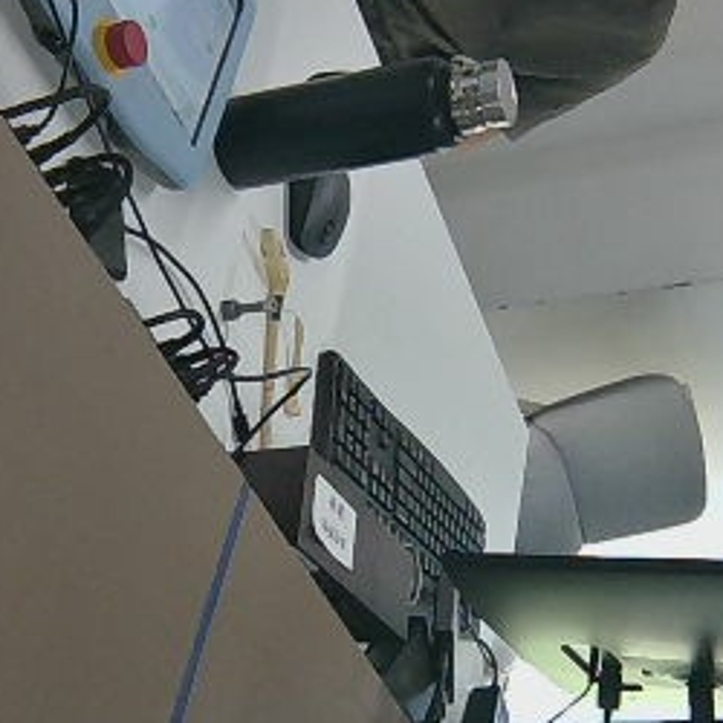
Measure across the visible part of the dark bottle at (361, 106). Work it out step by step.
Actual span ≈ 6.7 cm
Edge pixels: (355, 73), (372, 164)
Apparent span = √((372 − 355)² + (164 − 73)²) = 93 px
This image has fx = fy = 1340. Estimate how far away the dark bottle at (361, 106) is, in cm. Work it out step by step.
Distance from the camera = focal length × actual span ÷ apparent span = 1340 × 6.7 ÷ 93 = 96.5 cm
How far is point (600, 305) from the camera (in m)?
2.409
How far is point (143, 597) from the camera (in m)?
0.698
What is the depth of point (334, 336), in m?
1.220
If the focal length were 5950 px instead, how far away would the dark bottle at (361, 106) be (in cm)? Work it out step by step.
Distance from the camera = focal length × actual span ÷ apparent span = 5950 × 6.7 ÷ 93 = 428.7 cm
